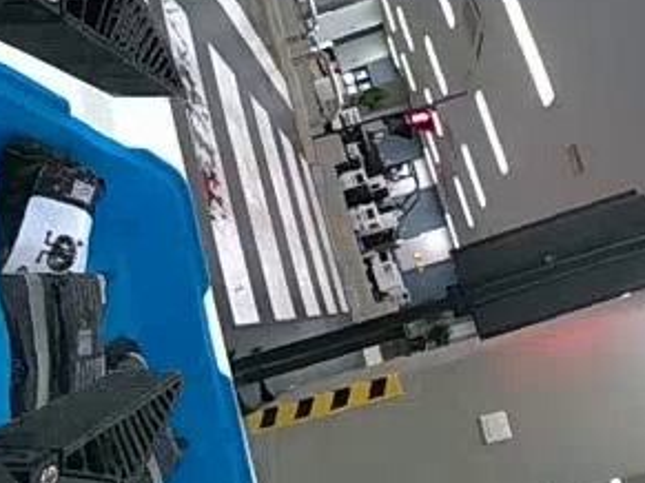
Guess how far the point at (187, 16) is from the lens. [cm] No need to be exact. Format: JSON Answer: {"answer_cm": 349}
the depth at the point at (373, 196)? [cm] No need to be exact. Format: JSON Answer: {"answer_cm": 978}
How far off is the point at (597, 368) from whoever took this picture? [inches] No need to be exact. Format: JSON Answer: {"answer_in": 84}
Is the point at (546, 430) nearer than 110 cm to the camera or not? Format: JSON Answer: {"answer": false}
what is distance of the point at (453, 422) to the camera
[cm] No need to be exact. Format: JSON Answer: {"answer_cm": 225}
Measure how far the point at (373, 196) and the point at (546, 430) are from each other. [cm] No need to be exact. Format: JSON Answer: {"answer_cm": 783}
